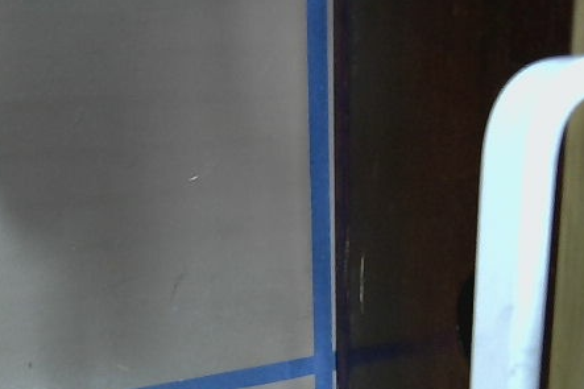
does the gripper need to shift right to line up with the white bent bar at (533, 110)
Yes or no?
yes

